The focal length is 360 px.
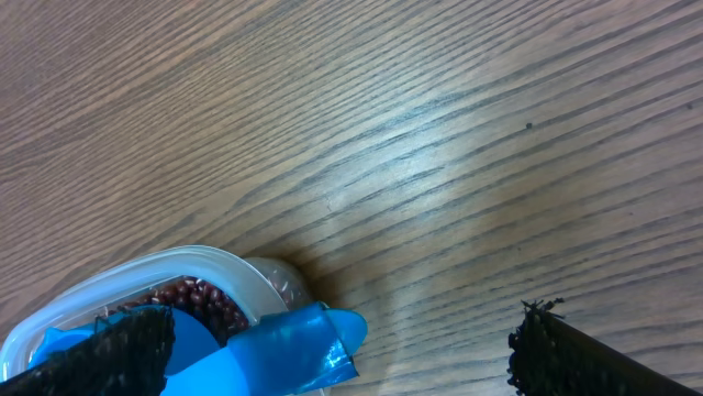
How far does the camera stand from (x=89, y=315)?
0.159 metres

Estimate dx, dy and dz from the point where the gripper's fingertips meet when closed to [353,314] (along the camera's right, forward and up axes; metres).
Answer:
(0.002, 0.017, -0.002)

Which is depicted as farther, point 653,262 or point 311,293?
point 311,293

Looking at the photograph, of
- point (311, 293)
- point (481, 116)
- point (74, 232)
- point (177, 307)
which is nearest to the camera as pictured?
point (177, 307)

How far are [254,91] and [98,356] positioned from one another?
16.3 centimetres

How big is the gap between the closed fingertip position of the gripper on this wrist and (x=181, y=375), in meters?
0.075

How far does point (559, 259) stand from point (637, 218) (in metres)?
0.036

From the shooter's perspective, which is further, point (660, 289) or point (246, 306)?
point (660, 289)

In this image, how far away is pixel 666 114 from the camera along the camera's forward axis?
5.88 inches

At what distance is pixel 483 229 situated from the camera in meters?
0.173

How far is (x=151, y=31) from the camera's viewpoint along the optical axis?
22.0 cm

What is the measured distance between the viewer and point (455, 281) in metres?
0.179

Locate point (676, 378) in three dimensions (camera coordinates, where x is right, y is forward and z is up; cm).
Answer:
(14.3, 15.5, -8.0)

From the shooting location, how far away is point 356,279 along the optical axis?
193 millimetres

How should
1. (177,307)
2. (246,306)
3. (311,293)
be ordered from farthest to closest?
(311,293), (177,307), (246,306)

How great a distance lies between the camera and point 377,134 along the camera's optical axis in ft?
0.605

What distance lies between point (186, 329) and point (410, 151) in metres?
0.128

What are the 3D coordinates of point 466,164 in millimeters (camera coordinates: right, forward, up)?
(57, 173, 16)

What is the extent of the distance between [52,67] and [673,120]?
0.361 m

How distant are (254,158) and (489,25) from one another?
0.139 meters

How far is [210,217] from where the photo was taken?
21.7cm

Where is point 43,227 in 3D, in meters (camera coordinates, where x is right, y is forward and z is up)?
(-0.223, 0.258, -0.022)

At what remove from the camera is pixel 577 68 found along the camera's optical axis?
15.7cm

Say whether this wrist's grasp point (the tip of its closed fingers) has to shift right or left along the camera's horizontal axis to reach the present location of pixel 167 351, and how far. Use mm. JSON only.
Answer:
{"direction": "left", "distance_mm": 47}

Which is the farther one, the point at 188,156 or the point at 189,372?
the point at 188,156

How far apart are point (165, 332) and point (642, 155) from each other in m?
0.192

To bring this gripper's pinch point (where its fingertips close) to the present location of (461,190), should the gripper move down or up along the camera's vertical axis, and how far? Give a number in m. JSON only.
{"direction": "up", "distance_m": 0.038}
